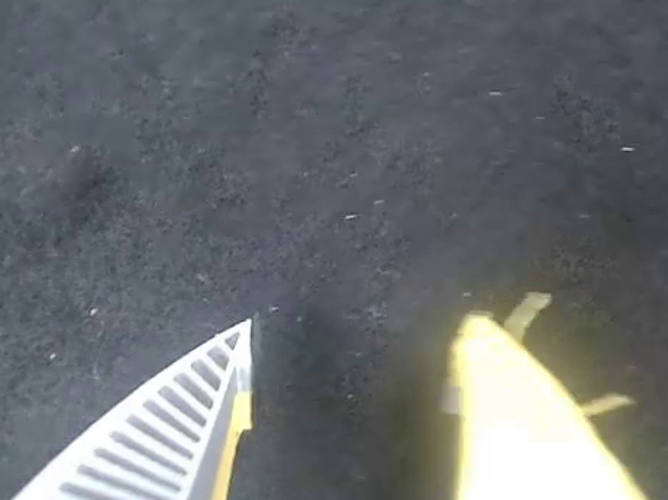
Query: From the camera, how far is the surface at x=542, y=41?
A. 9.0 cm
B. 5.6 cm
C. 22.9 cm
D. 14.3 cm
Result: D.
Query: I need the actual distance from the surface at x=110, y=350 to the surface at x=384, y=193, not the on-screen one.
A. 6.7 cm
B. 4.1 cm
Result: A.
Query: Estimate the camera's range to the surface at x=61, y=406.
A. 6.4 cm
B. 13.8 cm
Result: B.
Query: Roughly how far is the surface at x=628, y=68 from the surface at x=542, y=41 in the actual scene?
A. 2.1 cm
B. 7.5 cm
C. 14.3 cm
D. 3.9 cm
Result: A.
